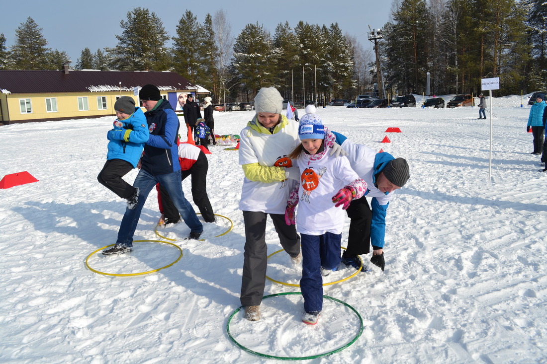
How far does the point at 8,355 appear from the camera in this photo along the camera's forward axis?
3.01 meters

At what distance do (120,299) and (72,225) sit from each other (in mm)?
2997

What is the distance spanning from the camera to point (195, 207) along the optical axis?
23.6ft

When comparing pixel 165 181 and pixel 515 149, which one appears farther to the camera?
pixel 515 149

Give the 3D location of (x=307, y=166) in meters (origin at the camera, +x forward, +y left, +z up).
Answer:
(3.28, -0.29, 0.13)

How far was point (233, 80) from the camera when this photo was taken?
218ft

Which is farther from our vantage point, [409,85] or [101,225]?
[409,85]

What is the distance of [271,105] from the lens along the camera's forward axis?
128 inches

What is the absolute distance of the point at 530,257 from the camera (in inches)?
173

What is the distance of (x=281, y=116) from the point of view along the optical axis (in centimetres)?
348

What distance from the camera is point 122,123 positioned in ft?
15.5

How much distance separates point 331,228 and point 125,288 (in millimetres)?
2362

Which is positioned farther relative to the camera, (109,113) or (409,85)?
(409,85)

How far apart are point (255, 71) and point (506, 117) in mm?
42285

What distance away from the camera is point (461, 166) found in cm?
978

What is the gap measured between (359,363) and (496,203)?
5041 millimetres

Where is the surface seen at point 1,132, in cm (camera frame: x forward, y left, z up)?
(2709, 1929, 352)

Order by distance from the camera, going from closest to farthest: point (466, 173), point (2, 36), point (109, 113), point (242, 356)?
point (242, 356), point (466, 173), point (109, 113), point (2, 36)

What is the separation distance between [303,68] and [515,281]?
67121mm

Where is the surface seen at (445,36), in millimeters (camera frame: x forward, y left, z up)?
(55531, -25022, 21231)

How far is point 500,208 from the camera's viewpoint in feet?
20.7

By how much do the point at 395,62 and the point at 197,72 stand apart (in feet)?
105

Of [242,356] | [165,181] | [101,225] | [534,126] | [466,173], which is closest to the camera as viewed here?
[242,356]
